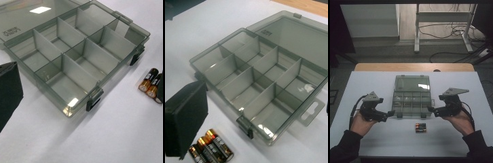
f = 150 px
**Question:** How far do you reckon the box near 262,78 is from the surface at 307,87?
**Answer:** ~3.1 inches.

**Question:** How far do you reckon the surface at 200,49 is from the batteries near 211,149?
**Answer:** ~9.2 inches.

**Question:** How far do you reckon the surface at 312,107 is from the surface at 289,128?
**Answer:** ~1.9 inches.

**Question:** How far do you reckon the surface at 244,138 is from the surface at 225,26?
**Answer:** ~11.8 inches.

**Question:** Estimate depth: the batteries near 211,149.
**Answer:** ~7.7 inches.

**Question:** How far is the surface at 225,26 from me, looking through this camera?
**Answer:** ~15.6 inches.

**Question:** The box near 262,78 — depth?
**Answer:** ~9.0 inches.

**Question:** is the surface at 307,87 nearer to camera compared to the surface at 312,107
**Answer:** No.

